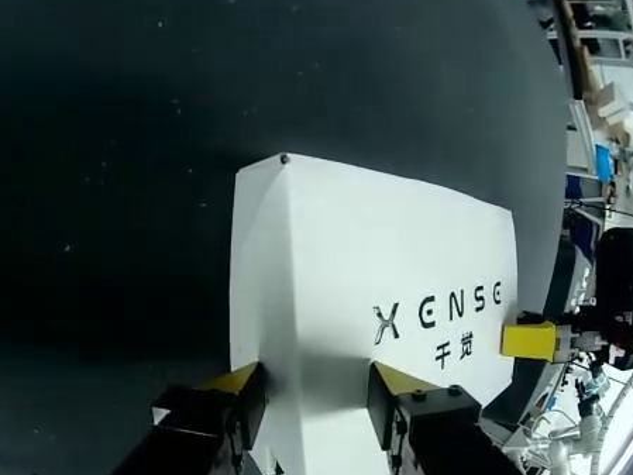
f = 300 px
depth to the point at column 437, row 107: 8 inches
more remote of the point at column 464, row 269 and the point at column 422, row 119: The point at column 422, row 119
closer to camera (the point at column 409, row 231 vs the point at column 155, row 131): The point at column 155, row 131
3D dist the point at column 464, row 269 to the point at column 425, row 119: 4 inches
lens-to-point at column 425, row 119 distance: 7 inches
